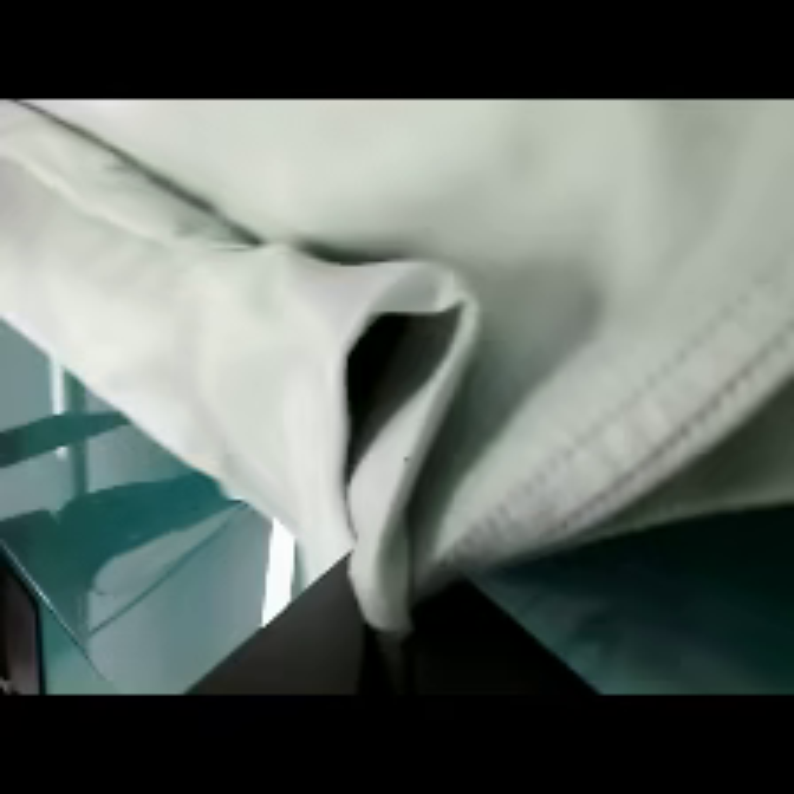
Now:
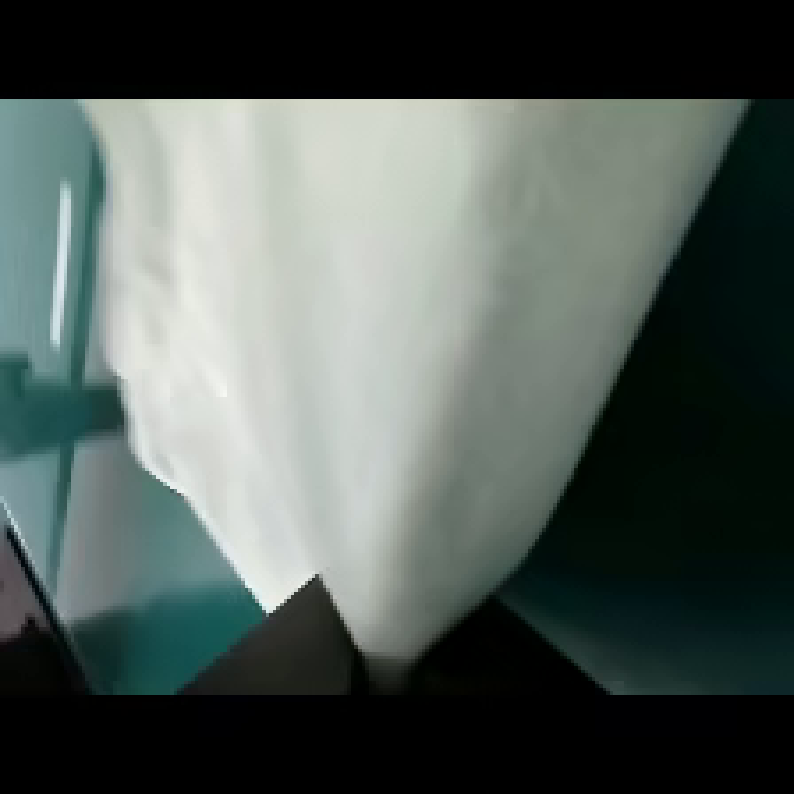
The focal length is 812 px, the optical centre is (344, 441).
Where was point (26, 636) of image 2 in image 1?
out of view
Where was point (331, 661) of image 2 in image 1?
on the gripper
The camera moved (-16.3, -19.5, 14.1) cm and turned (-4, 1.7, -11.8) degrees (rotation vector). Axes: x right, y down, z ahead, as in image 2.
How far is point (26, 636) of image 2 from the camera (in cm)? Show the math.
Same point in image 1: out of view, so can't triangulate
Depth by eye ≈ 64.7 cm
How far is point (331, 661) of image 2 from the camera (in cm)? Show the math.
Same point in image 1: it moves with the camera, so can't triangulate
Depth by eye ≈ 12.3 cm
